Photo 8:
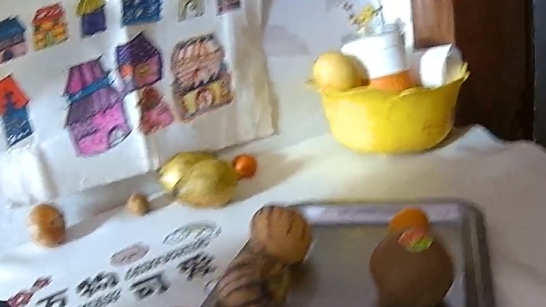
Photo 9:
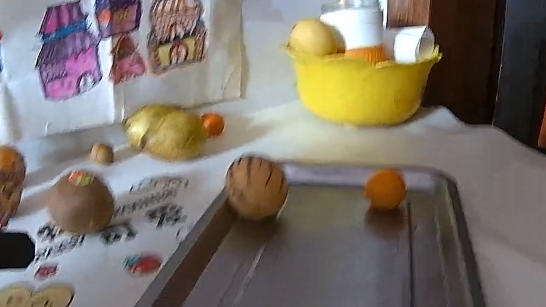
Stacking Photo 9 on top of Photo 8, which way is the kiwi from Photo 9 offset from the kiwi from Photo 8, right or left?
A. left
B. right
A. left
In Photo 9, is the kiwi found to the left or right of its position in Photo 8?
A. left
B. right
A. left
